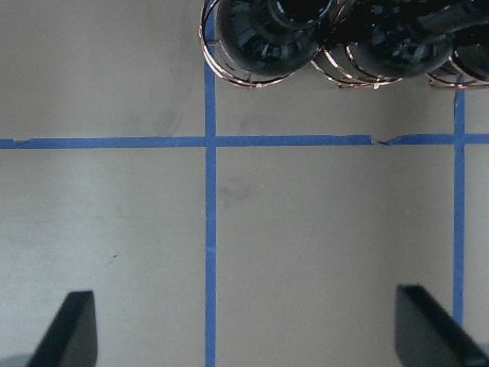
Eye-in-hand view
pre-approach TCP alignment for the bottle at <274, 7> - right by 1.8 centimetres, up by 10.1 centimetres
the bottle at <274, 7> forward offset from the jaw tips along the gripper's axis - 6.7 centimetres
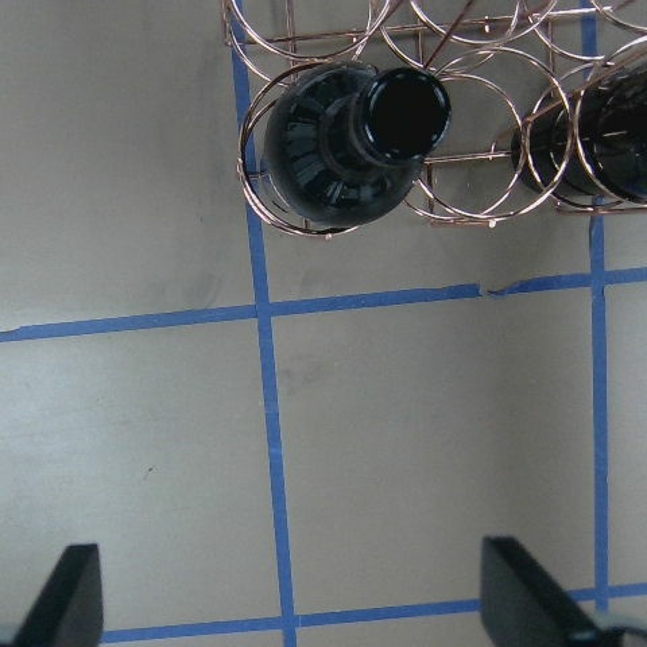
pre-approach TCP alignment for the bottle at <355, 128> - right by 2.3 centimetres, up by 11.5 centimetres
the bottle at <355, 128> forward offset from the jaw tips along the gripper's axis - 3.9 centimetres
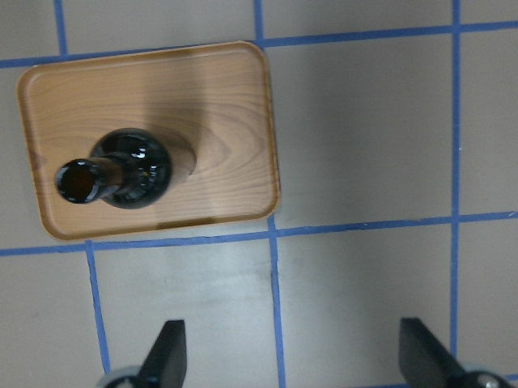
pre-approach TCP alignment for the bottle - left by 11.3 centimetres, up by 6.2 centimetres
the bottle forward offset from the jaw tips along the gripper's axis - 12.6 centimetres
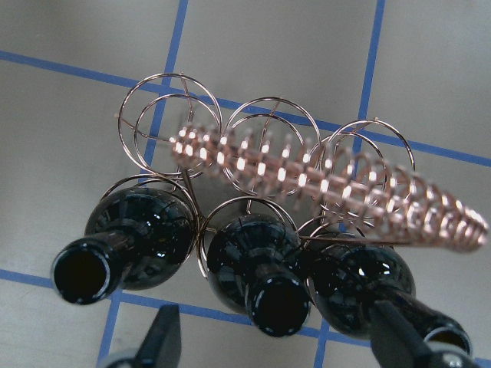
pre-approach TCP alignment for the bottle at <136, 241> - left by 7.1 centimetres, up by 2.5 centimetres
the bottle at <136, 241> forward offset from the jaw tips along the gripper's axis - 3.1 centimetres
